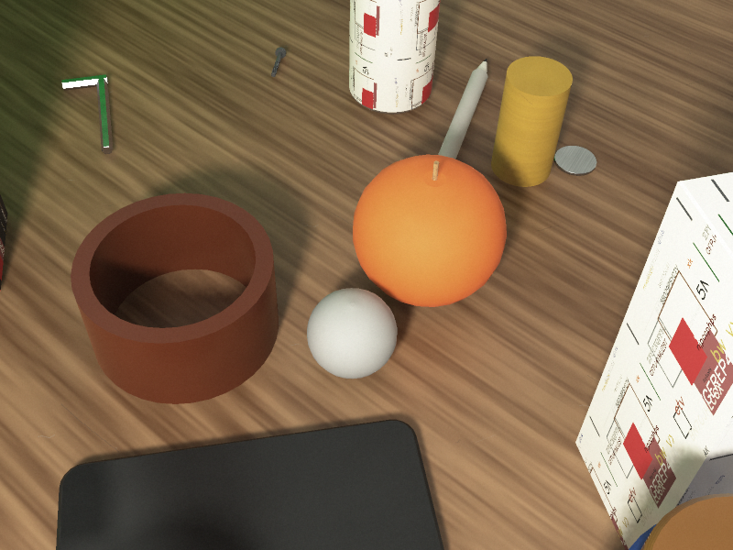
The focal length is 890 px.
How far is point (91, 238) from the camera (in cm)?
42.1
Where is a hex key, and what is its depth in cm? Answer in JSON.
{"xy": [102, 104], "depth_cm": 55.2}
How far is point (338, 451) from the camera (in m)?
0.395
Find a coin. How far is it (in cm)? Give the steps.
Location: (574, 160)
Edges: (554, 160), (596, 160)
Size in pixels = 596 - 554 = 42 px
True size: about 2.5 cm
Depth = focal length * true size / size in pixels = 890 * 2.5 / 42 = 53.0 cm
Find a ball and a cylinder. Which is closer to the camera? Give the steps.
Ball: pixel (352, 333), depth: about 40.0 cm
Cylinder: pixel (530, 120), depth: about 48.4 cm
Comparison: 40.0 < 48.4
Answer: ball
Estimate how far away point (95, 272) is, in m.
0.420
